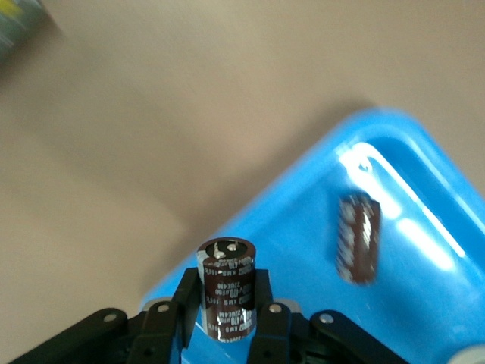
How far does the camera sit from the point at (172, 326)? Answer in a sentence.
It's roughly 10.4 centimetres from the lens.

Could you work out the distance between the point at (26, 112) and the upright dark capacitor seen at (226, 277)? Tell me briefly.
About 22.5 centimetres apart.

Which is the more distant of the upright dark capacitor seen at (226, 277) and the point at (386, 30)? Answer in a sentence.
The point at (386, 30) is further.

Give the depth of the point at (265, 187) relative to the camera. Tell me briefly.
Estimated at 23.5 centimetres.

